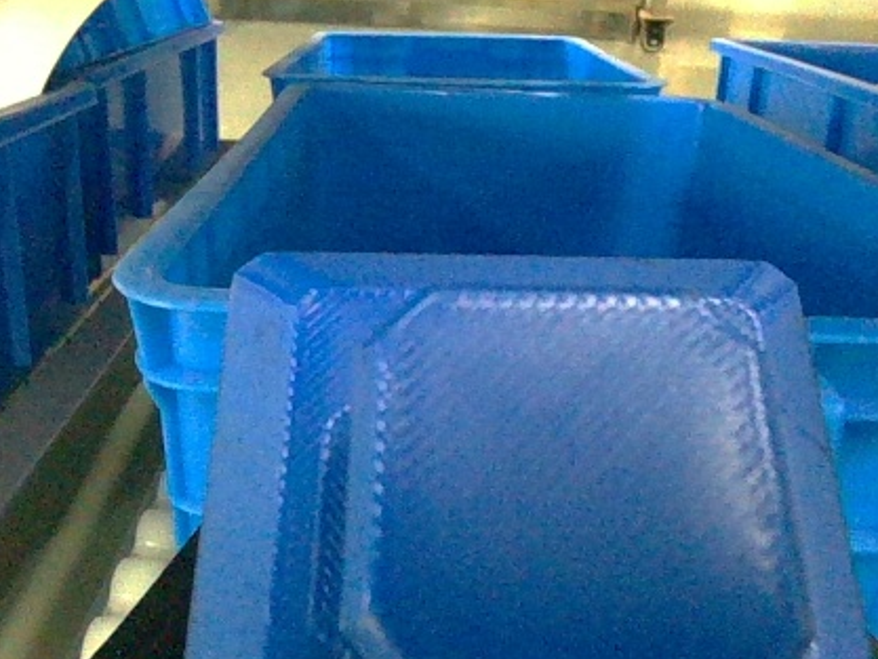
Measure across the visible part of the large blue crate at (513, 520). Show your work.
Actual span ≈ 4.8 cm
Edges: (207, 520), (841, 520)
Span in the image = 841 - 207 = 634 px
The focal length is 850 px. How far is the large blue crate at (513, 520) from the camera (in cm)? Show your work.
Distance from the camera = focal length · actual span / span in the image = 850 · 4.8 / 634 = 6.4 cm
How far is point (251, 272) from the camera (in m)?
0.070
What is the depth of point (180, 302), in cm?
23.6
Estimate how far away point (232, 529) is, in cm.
6.5
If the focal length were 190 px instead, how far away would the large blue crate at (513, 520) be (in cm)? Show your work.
Distance from the camera = focal length · actual span / span in the image = 190 · 4.8 / 634 = 1.4 cm
